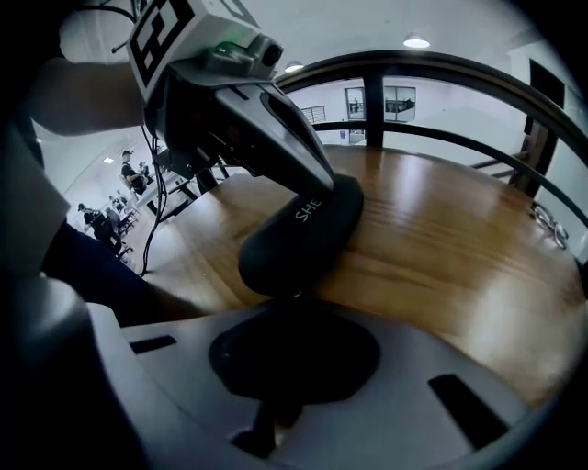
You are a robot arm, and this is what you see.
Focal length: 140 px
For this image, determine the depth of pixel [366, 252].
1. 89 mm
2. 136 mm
2
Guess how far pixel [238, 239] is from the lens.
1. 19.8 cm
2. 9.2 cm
1
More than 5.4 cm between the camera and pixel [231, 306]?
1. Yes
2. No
1
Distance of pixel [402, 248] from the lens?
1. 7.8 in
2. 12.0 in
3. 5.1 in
3
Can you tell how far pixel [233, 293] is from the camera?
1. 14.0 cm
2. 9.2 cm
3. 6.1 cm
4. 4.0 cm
1
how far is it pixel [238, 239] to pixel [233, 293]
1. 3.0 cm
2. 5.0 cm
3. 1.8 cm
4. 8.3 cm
4
